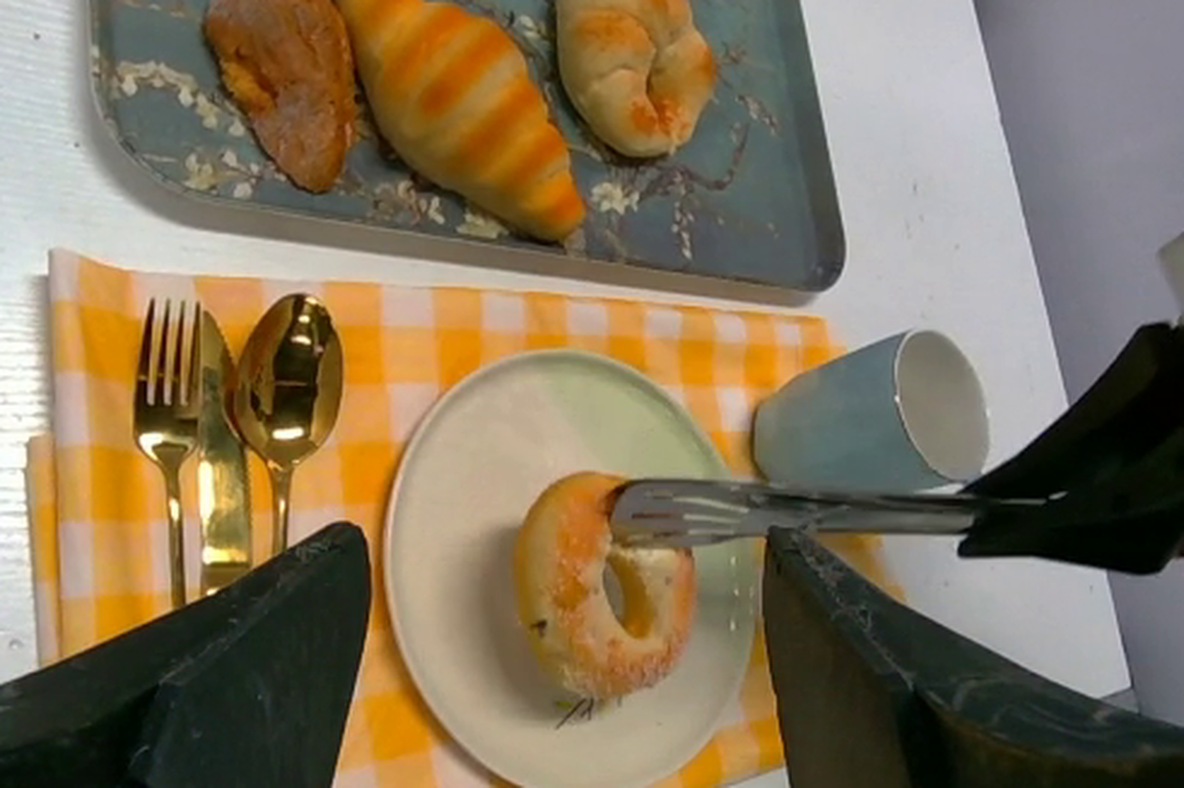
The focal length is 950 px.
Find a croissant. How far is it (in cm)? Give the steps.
Pixel: (456, 100)
Opposite edges: (387, 138), (527, 68)
Size in the image = sqrt((527 - 387)^2 + (138 - 68)^2) = 157 px
Real size: about 7.3 cm
Depth = focal length * real size / size in the image = 950 * 7.3 / 157 = 44.2 cm
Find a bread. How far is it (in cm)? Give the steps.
Pixel: (273, 27)
Opposite edges: (235, 99), (350, 55)
Size in the image = sqrt((350 - 235)^2 + (99 - 55)^2) = 123 px
Real size: about 5.4 cm
Depth = focal length * real size / size in the image = 950 * 5.4 / 123 = 41.7 cm
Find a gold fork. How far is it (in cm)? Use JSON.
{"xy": [167, 396], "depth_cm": 35.3}
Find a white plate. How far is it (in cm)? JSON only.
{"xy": [536, 418], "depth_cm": 45.5}
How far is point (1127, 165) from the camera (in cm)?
82.5
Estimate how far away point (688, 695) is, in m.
0.470
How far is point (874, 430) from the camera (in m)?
0.473
